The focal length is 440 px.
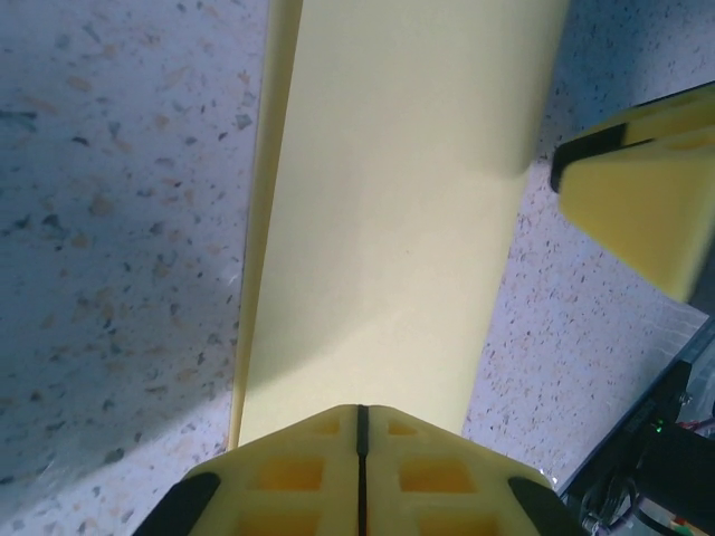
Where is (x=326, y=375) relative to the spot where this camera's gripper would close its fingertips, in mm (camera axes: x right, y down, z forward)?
(-10, -4, 28)

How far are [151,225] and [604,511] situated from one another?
39.0 cm

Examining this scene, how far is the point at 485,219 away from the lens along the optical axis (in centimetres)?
14.7

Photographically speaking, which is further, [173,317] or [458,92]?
[458,92]

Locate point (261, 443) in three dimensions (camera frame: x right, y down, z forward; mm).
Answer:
(-16, 29, 71)

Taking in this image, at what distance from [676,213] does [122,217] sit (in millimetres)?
116

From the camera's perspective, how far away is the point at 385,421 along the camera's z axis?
8.0 cm

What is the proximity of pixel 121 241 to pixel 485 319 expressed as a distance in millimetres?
128

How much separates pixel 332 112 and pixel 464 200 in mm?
57

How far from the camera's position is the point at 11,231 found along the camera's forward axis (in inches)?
2.69

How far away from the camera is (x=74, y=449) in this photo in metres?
0.083

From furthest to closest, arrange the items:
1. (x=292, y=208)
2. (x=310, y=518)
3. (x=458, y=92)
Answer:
(x=458, y=92)
(x=292, y=208)
(x=310, y=518)

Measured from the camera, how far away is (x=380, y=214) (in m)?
0.117

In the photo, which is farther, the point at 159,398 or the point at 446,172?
the point at 446,172

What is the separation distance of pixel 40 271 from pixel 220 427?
5.3 cm

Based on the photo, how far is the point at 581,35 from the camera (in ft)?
0.503

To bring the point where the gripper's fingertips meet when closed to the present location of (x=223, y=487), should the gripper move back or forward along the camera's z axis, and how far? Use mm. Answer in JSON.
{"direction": "back", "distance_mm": 34}

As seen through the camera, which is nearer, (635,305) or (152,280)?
(152,280)

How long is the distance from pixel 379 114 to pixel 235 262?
0.050 m

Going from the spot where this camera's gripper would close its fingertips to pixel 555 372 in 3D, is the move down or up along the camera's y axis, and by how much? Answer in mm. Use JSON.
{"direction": "down", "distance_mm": 20}

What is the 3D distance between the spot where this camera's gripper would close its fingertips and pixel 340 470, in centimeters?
3.0

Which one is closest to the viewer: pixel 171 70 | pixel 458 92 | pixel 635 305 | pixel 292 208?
pixel 171 70

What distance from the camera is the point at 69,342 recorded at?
0.256ft

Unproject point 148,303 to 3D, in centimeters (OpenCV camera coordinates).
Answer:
(-4.1, 0.7, 8.5)

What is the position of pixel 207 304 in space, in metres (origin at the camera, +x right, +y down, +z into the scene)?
(-0.032, 0.008, 0.093)

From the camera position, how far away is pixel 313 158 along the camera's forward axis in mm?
99

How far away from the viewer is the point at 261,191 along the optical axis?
0.094 m
